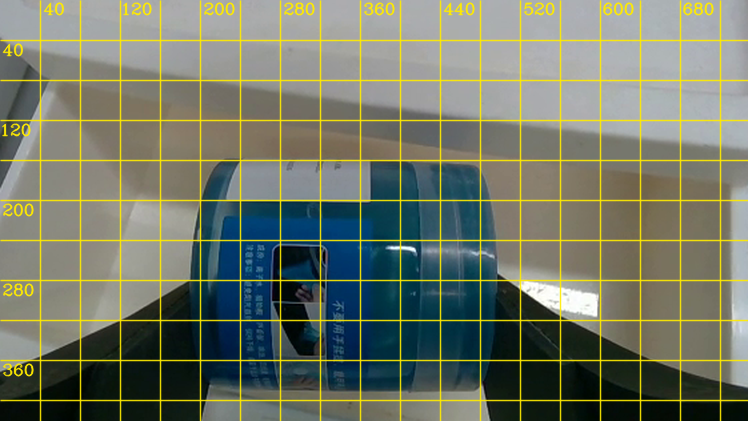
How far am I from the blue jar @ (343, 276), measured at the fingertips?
roughly 3.9 cm
